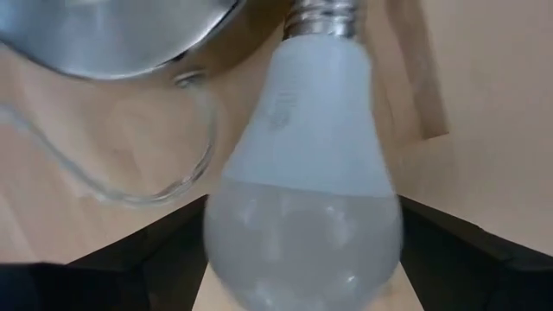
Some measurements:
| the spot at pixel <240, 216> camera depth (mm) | 83 |
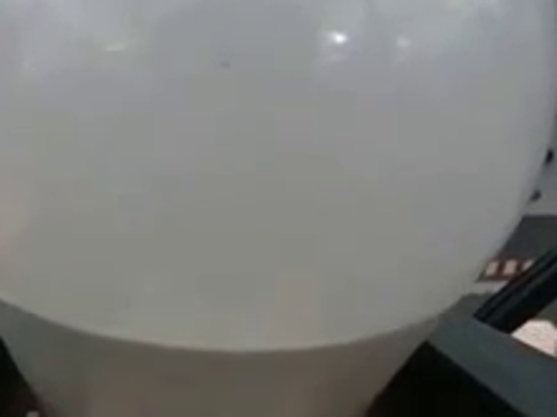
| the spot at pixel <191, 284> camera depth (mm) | 63 |
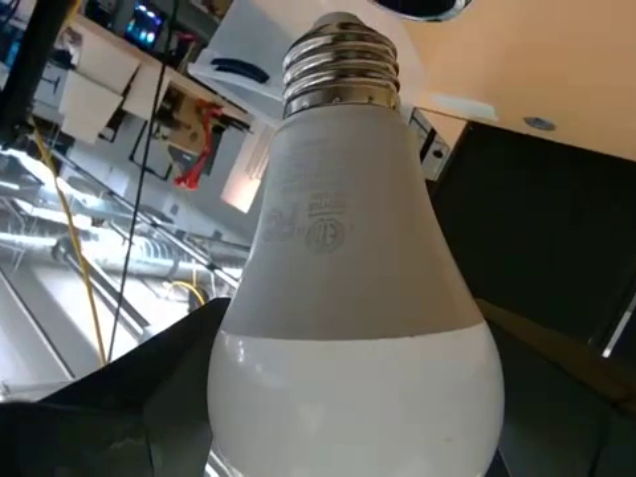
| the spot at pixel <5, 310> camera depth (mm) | 3475 |
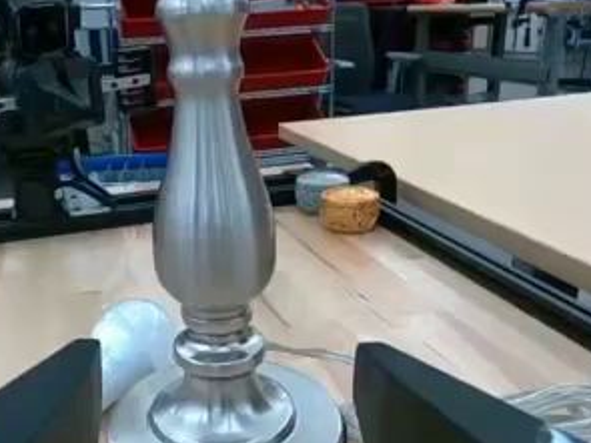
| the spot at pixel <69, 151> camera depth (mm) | 708 |
